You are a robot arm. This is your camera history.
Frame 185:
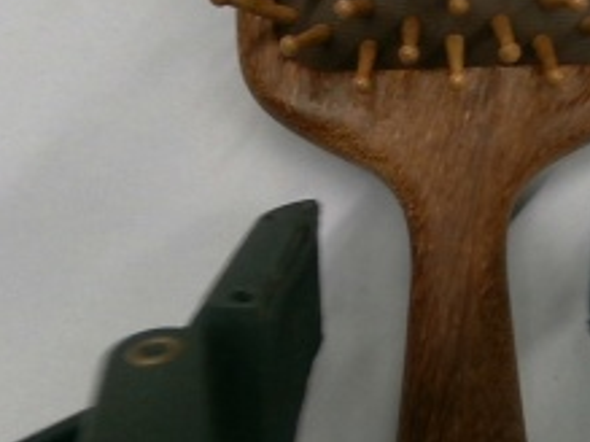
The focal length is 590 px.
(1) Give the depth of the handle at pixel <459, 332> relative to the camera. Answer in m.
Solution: Approx. 0.086 metres.
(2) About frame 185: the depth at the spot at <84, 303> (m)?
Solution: Approx. 0.125 metres.
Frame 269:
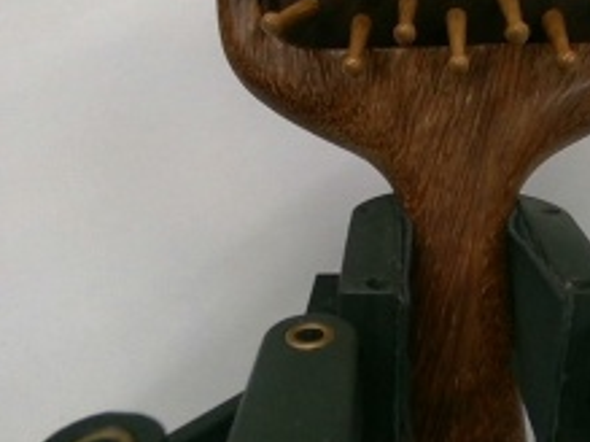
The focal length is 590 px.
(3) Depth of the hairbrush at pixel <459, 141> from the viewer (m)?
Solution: Approx. 0.085 metres.
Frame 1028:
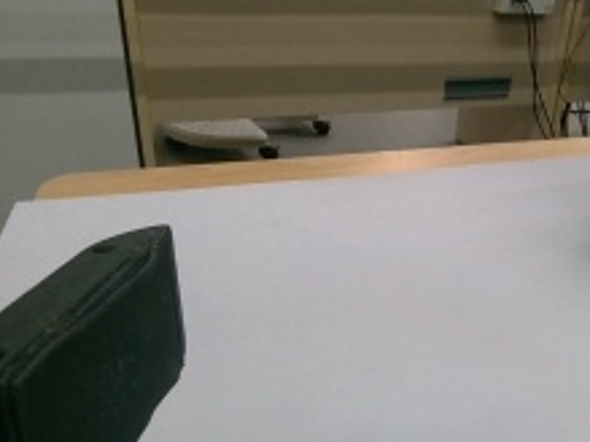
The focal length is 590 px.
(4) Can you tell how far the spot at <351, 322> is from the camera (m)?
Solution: Approx. 0.301 metres.
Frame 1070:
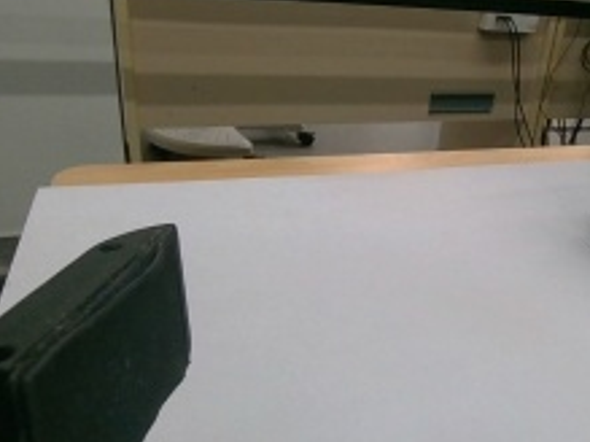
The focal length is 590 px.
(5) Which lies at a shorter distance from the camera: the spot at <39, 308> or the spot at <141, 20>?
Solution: The spot at <39, 308>.
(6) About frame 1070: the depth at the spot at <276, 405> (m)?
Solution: Approx. 0.249 metres.
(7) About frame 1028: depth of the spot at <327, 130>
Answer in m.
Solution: Approx. 2.232 metres.
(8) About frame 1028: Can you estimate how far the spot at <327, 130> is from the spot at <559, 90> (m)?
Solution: Approx. 0.905 metres.
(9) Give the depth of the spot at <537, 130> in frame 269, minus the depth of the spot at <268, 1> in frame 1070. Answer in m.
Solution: -1.306 metres.
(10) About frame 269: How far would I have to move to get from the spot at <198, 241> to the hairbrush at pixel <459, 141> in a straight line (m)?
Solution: Approx. 0.130 metres.
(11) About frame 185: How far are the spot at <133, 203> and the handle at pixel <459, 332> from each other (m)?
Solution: Approx. 0.072 metres.
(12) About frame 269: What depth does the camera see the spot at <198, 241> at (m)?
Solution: Approx. 0.201 metres.
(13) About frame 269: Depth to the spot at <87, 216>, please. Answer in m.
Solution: Approx. 0.219 metres.
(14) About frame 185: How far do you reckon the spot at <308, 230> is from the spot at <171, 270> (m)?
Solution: Approx. 0.043 metres.
